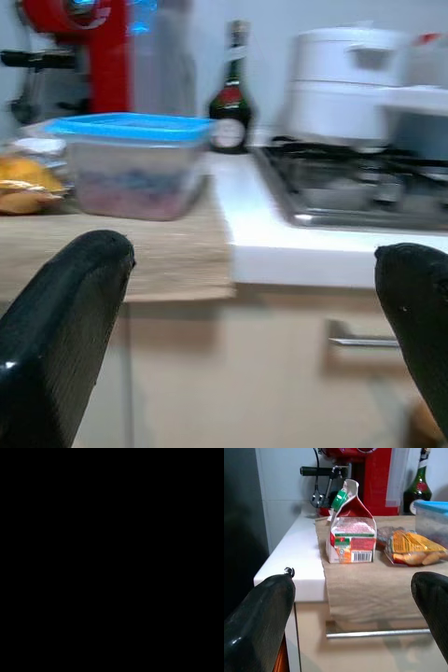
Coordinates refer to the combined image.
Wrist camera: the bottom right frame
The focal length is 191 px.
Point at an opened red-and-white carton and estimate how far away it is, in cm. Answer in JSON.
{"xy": [351, 532], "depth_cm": 26.6}
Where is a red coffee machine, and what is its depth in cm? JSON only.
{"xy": [369, 476], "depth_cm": 52.8}
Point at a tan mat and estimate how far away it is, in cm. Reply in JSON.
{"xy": [375, 583], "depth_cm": 24.8}
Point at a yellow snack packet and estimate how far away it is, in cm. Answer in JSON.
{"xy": [412, 545], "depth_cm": 27.8}
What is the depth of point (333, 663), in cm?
33.2
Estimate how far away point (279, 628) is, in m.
0.081
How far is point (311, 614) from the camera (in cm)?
28.0
